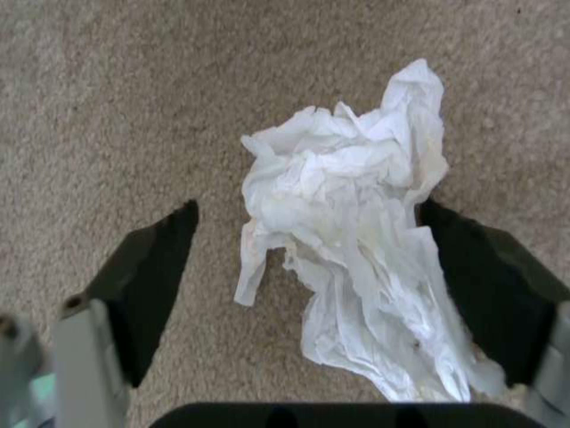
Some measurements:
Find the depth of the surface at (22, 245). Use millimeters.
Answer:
147
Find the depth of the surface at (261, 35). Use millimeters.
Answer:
133
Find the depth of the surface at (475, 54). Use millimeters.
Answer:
115
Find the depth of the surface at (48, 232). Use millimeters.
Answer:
145
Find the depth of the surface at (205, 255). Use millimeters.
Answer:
132
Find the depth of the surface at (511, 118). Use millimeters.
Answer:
111
